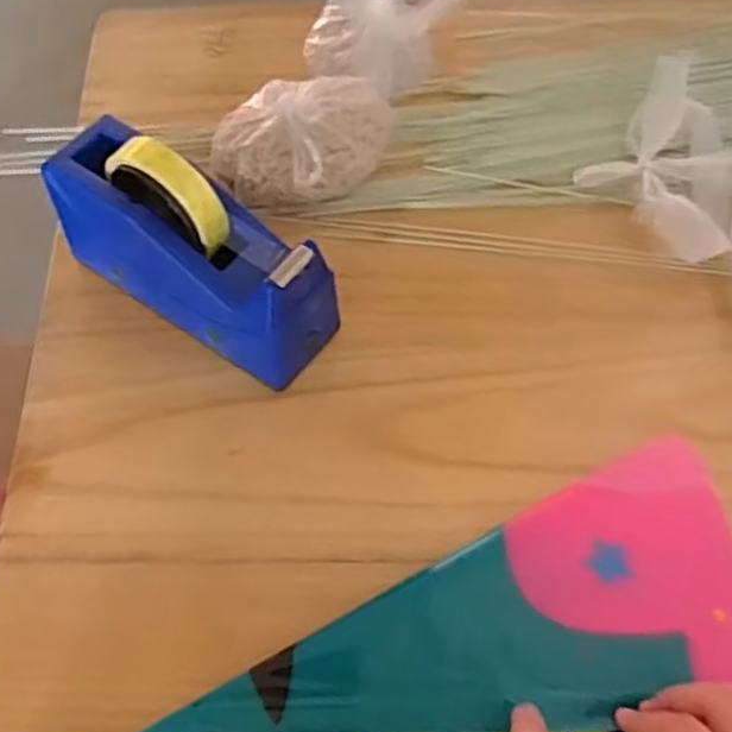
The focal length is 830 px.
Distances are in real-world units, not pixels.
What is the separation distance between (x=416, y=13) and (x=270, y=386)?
0.388 metres

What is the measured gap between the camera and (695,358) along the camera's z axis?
58.2cm

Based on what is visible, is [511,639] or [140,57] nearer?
[511,639]

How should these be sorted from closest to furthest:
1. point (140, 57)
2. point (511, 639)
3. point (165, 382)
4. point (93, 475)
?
point (511, 639)
point (93, 475)
point (165, 382)
point (140, 57)

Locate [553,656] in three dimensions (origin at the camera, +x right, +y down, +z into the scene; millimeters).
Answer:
(103, 165, 465)

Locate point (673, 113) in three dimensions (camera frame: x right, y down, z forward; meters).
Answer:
(0.232, -0.191, 0.662)

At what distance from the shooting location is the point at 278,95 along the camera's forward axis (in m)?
0.648

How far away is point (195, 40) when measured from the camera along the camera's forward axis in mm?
754

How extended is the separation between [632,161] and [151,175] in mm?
370

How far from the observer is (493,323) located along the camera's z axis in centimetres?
60.8

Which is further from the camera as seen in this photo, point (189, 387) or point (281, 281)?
point (189, 387)

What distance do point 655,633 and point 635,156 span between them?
0.366 m

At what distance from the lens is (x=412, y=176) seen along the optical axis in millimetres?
665

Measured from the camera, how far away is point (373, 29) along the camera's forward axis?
0.692 metres

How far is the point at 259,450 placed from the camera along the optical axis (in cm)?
53.9

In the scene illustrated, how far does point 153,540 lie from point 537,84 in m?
0.477

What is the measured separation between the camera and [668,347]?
1.928ft

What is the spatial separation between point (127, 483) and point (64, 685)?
0.126 meters

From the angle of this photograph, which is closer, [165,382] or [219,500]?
[219,500]

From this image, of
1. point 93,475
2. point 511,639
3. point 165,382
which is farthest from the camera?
point 165,382

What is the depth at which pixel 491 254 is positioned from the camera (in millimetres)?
631

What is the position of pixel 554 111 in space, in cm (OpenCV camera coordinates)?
(14.8, -20.2, 68.8)

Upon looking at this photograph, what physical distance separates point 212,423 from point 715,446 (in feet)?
1.080
